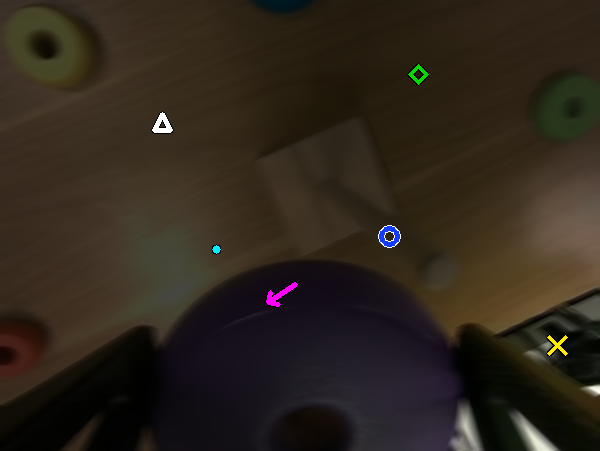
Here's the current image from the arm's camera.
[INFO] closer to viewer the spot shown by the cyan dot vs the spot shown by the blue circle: the spot shown by the blue circle
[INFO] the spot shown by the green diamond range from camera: 28.8 centimeters
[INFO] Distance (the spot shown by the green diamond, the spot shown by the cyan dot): 21.4 centimeters
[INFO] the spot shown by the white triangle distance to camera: 26.8 centimeters
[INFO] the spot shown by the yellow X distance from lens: 38.4 centimeters
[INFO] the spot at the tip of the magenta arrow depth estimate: 7.7 centimeters
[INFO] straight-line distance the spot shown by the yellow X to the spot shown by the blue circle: 35.3 centimeters
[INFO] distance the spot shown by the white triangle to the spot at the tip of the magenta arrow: 23.2 centimeters
